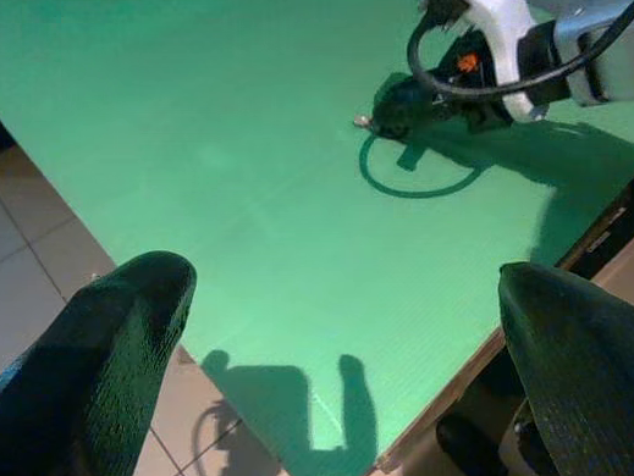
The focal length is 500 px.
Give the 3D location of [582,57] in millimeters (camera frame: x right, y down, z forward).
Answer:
(131, -89, 248)

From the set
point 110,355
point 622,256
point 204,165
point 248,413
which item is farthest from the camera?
point 622,256

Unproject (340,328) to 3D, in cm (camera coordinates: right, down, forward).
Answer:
(1.3, 5.4, 29.1)

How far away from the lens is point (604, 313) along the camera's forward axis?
0.244ft

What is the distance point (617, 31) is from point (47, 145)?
35.2cm

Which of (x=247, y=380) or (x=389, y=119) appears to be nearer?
(x=247, y=380)

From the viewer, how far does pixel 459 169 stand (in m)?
0.36

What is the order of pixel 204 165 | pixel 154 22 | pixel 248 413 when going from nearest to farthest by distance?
1. pixel 248 413
2. pixel 204 165
3. pixel 154 22

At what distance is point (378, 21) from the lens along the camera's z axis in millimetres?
452

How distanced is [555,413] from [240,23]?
0.43 m

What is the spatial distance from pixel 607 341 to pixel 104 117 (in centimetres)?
37.0

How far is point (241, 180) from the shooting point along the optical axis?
343 millimetres

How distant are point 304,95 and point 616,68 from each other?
0.21 m

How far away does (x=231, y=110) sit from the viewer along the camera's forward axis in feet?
1.24

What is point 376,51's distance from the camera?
42.9cm

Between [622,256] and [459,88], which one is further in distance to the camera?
[622,256]

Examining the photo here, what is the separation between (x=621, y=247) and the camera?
860mm

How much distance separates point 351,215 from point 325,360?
0.336ft

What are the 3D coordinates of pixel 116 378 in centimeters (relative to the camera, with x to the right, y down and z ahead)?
(-2.7, 1.9, 6.7)

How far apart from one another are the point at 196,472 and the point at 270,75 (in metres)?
0.61

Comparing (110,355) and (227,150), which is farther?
(227,150)

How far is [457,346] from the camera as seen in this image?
0.29m

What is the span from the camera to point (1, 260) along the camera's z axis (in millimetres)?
868
